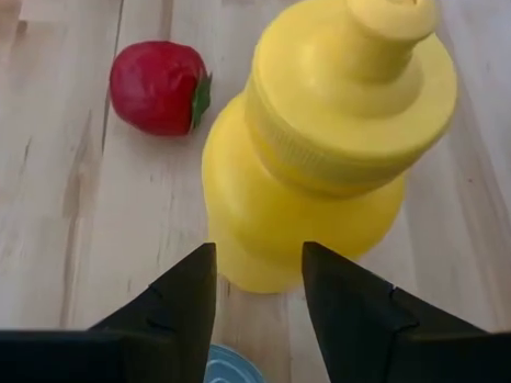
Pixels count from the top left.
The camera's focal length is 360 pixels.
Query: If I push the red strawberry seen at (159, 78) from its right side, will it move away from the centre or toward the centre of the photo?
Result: Away from the centre.
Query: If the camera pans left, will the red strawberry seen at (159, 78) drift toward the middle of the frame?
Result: Yes.
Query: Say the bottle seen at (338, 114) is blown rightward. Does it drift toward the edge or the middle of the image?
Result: The edge.
